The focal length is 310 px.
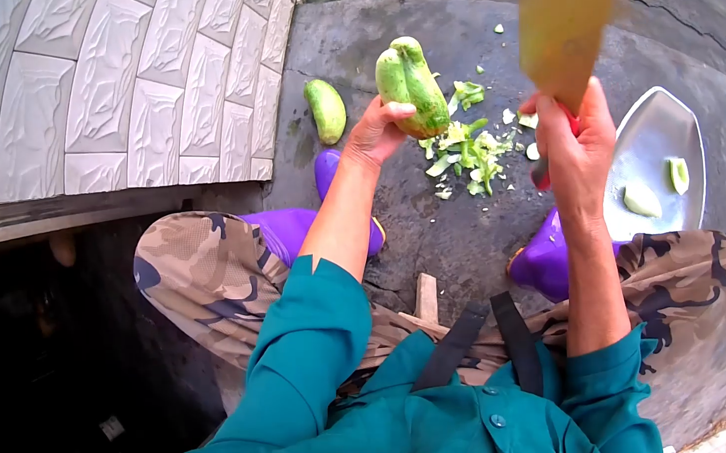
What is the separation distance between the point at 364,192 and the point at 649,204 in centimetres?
60.6

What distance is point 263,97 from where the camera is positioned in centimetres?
57.9

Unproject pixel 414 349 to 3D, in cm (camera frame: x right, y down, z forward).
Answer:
(5.2, 13.3, 30.8)

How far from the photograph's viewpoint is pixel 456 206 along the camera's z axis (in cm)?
58.4

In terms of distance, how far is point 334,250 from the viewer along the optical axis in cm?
33.4

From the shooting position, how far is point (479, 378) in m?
0.272

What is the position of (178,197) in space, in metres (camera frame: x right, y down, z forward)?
(-0.488, -0.066, 0.700)

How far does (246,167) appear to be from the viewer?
563 millimetres

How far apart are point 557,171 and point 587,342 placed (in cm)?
16.3

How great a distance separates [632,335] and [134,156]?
0.585 m

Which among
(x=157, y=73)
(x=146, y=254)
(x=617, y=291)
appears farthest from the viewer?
(x=157, y=73)

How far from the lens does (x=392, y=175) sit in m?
0.610

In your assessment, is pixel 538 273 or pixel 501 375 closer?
pixel 501 375

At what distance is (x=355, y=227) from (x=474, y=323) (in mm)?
183

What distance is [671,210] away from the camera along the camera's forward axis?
42.6 cm

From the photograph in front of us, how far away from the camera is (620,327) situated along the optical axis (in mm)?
189

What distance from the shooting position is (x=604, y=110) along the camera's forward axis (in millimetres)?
161

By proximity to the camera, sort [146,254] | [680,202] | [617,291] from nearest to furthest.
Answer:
1. [617,291]
2. [146,254]
3. [680,202]

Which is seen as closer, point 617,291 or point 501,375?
point 617,291

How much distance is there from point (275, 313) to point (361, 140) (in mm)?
230

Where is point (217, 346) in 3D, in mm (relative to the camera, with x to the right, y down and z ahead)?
(-166, 134, 297)

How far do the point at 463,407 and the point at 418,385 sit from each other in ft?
0.256

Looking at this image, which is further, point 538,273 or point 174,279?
point 538,273
